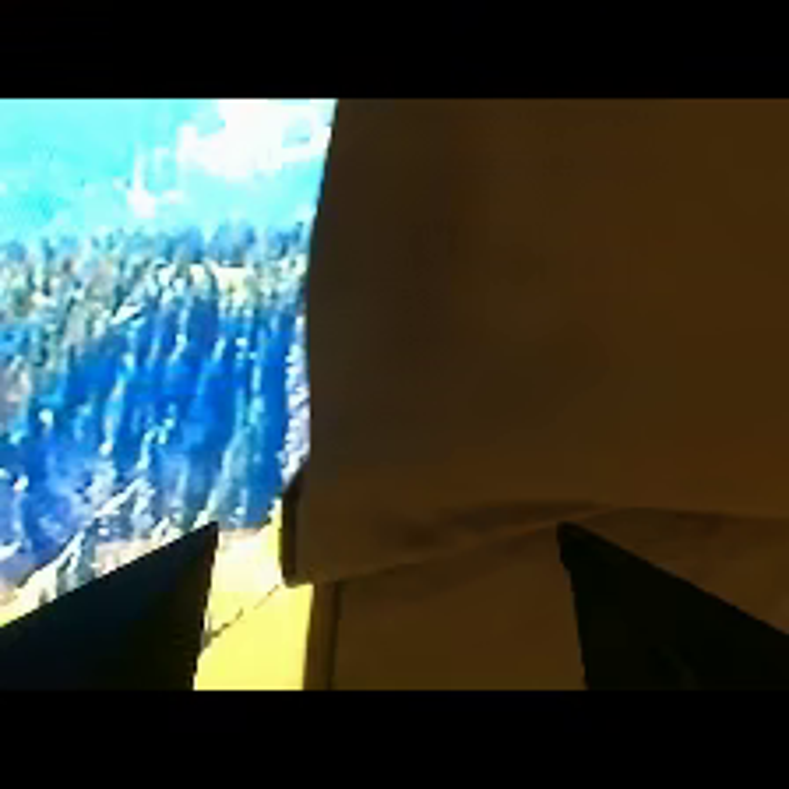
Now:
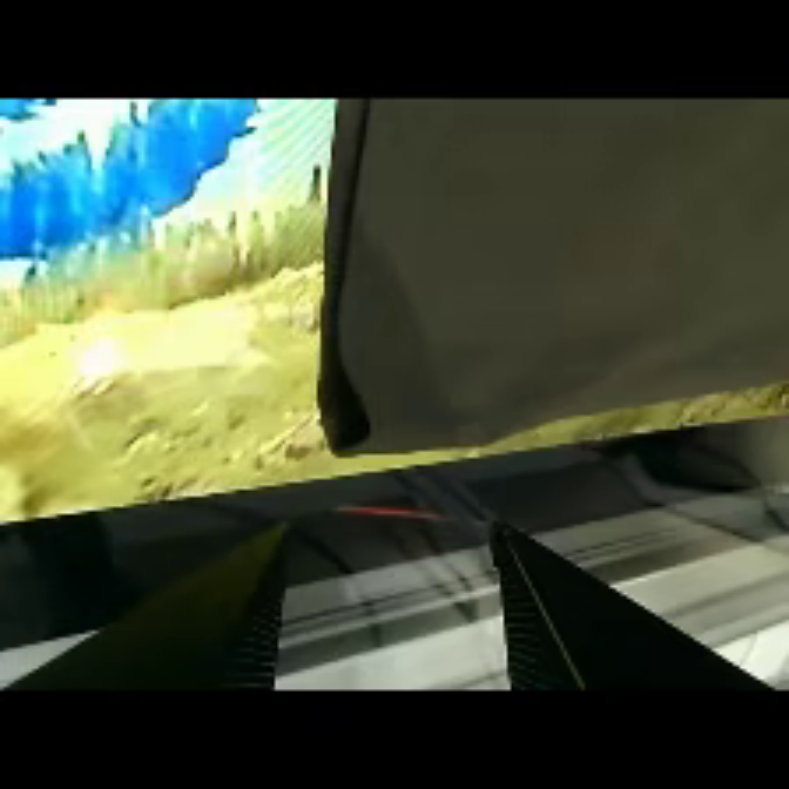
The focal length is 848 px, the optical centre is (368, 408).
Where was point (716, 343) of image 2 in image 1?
out of view
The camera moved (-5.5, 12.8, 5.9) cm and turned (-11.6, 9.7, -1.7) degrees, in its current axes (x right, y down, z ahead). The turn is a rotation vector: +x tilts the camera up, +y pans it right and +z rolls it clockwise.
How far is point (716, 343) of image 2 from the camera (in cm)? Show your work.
Match in image 1: out of view, so can't triangulate
Estimated depth ~ 30.7 cm
